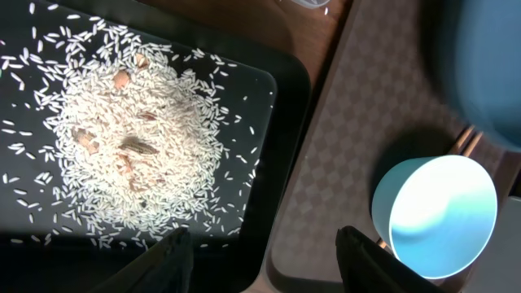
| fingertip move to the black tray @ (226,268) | 30 millimetres left / 122 millimetres down / 88 millimetres forward |
